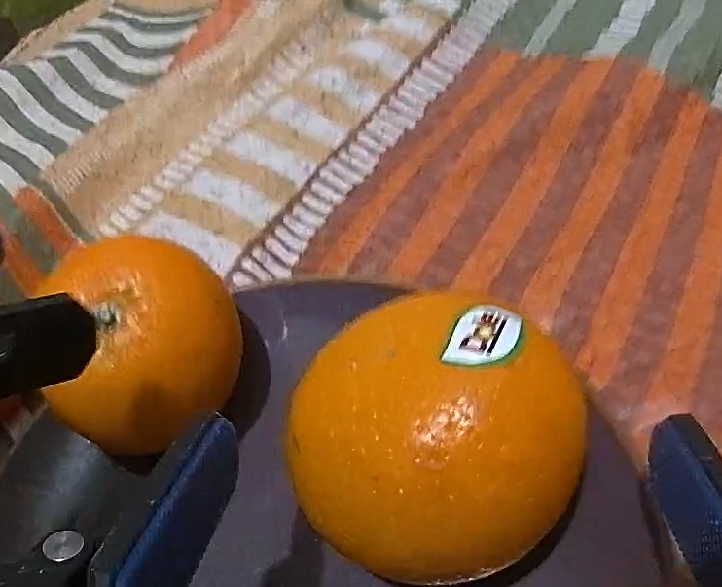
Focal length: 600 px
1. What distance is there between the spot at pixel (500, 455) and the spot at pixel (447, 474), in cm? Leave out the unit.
1.1
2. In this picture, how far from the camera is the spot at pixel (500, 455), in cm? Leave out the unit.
10.7
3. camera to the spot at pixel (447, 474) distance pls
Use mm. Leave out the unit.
107
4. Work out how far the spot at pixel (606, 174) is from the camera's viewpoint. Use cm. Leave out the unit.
21.2
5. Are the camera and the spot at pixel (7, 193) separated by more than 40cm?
no
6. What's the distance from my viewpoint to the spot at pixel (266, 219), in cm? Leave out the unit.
22.4
